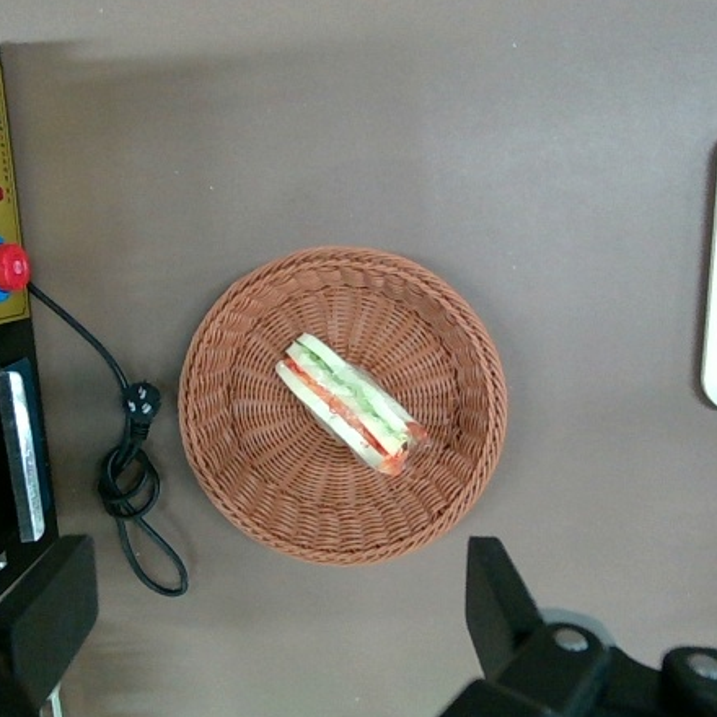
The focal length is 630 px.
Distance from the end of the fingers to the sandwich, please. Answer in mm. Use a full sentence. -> From the end effector fingertips to the sandwich it is 358 millimetres.
